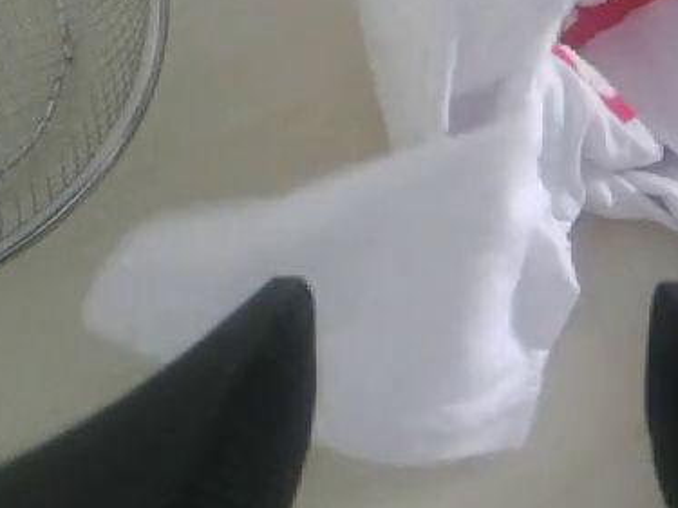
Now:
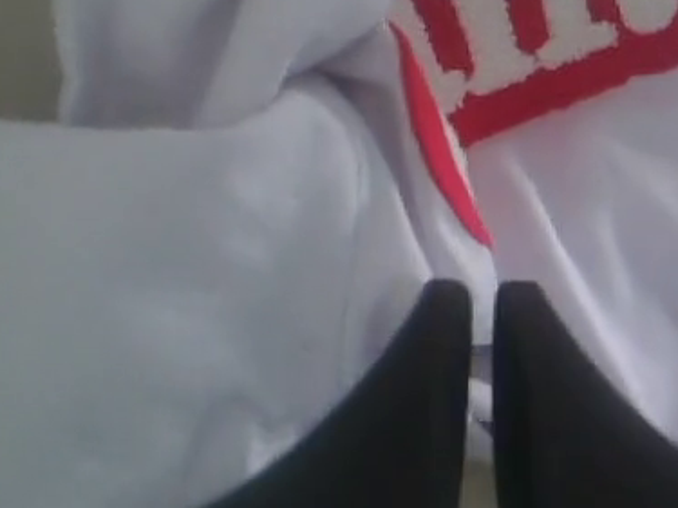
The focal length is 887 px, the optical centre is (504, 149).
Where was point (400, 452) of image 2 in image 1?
on the gripper
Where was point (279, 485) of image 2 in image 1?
on the gripper
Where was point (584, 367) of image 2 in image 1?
on the gripper
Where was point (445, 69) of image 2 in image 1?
out of view
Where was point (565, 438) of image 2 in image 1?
on the gripper
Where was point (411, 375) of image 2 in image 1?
on the gripper
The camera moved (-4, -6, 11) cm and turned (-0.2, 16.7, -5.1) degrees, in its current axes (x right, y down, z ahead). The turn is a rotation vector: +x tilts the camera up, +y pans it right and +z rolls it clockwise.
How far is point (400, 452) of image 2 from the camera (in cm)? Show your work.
In image 1: it moves with the camera, so can't triangulate
Depth by eye ~ 7.3 cm
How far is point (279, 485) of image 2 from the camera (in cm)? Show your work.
In image 1: it moves with the camera, so can't triangulate
Depth by eye ~ 6.8 cm
